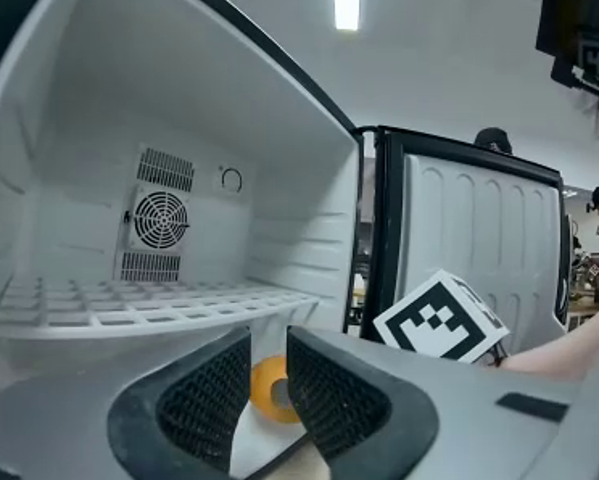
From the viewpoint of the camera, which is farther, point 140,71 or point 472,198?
point 472,198

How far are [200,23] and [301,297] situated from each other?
1.107 ft

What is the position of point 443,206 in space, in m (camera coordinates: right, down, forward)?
(0.212, -0.043, 0.336)

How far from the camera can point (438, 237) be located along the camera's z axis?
0.335 meters

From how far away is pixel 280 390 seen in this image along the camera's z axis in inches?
9.02

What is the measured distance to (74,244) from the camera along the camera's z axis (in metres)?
0.217

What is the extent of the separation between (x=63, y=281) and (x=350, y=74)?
3182 mm

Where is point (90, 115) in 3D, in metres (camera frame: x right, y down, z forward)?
(-0.246, -0.144, 0.202)

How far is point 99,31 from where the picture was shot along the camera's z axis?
0.105m

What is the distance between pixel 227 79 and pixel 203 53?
0.039m

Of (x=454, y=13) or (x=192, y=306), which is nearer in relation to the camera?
(x=192, y=306)

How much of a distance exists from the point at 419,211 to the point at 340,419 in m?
0.313

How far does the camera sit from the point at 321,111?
0.842 ft

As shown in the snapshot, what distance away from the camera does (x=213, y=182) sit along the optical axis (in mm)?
376

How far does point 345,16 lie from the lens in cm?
146.0

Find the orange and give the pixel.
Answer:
(268, 385)

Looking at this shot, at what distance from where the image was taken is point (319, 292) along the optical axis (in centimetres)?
35.9

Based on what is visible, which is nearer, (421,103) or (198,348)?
(198,348)
